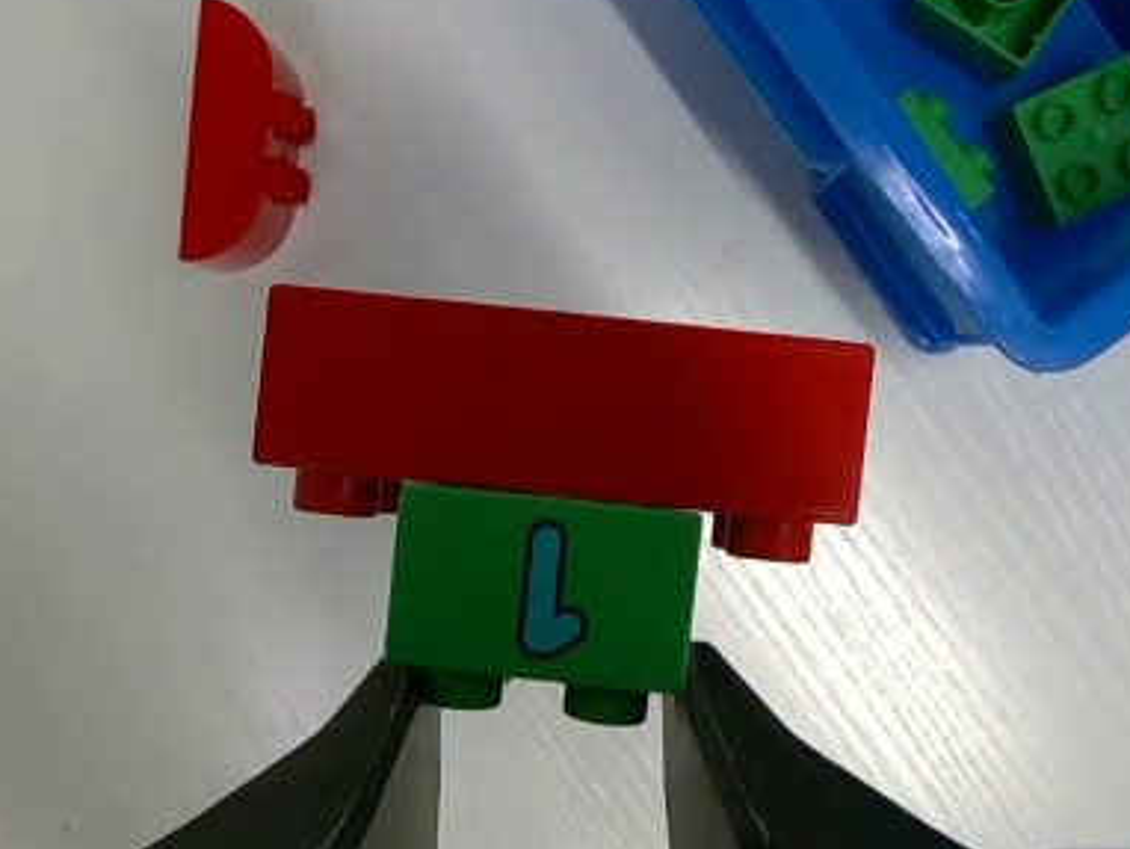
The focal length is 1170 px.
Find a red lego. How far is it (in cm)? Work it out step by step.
Pixel: (388, 389)
Opposite edges: (262, 394), (862, 457)
Apparent span = √((862 - 262)² + (457 - 394)²) = 603 px
True span ≈ 6.2 cm
Depth = focal length · true span / apparent span = 1170 · 6.2 / 603 = 12.0 cm
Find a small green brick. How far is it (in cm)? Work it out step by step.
Pixel: (1084, 143)
Opposite edges: (1058, 88), (1109, 201)
Apparent span = √((1109 - 1058)² + (201 - 88)²) = 124 px
True span ≈ 3.0 cm
Depth = focal length · true span / apparent span = 1170 · 3.0 / 124 = 28.3 cm
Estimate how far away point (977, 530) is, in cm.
31.3
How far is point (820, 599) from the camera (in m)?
0.316
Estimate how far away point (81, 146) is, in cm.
30.7
